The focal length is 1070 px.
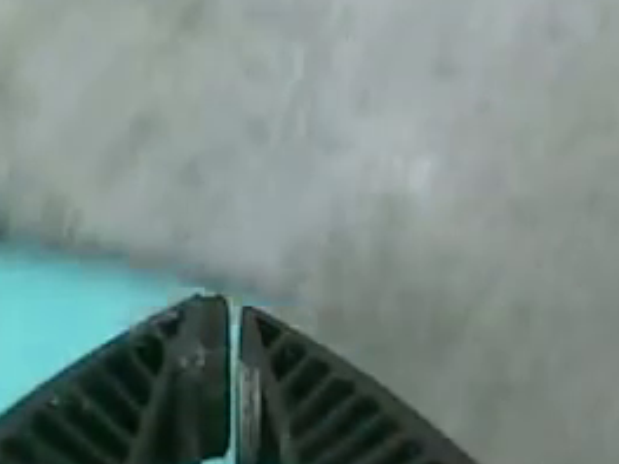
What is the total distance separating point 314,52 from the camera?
0.723 feet

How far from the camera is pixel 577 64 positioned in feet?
0.769

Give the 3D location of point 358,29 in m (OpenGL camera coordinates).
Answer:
(0.010, 0.042, -0.219)

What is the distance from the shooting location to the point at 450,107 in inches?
8.86

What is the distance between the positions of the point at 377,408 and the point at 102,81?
0.117m

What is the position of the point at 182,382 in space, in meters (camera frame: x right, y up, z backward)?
(-0.014, -0.016, -0.118)

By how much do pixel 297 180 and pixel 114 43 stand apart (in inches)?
1.85

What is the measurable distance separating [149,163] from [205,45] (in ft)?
0.088

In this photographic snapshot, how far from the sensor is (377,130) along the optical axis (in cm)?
21.9

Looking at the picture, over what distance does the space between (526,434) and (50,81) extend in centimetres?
12.3

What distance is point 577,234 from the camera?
235mm

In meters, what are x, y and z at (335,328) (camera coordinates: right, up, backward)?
(0.005, -0.020, -0.221)

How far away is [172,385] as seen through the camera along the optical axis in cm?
11.7

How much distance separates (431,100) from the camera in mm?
223

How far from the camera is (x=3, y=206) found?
20.1cm

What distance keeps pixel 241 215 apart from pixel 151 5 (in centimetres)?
4.6

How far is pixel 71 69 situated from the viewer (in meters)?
0.206

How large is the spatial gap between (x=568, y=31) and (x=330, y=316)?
0.267ft
